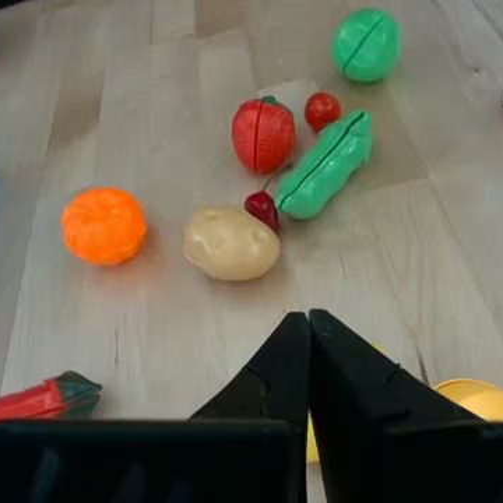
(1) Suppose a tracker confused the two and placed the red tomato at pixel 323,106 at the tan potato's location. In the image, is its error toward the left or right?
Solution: left
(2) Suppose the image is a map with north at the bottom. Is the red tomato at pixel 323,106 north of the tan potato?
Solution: no
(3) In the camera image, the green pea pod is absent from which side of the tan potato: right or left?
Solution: left
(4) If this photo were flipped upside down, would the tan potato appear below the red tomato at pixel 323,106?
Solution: no
